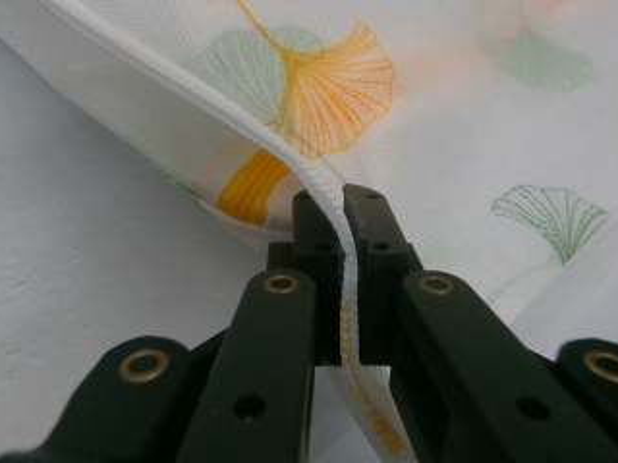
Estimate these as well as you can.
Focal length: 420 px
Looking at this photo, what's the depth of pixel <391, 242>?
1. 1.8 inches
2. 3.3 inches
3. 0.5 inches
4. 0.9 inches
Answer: 2. 3.3 inches
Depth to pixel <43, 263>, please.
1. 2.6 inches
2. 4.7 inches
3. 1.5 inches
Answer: 2. 4.7 inches
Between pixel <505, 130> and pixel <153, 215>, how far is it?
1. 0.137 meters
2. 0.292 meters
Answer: 1. 0.137 meters
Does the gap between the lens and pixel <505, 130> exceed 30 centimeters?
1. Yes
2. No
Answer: 2. No
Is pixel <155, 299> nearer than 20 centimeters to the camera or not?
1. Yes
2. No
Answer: 1. Yes
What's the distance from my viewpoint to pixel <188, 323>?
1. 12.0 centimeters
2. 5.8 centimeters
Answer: 1. 12.0 centimeters
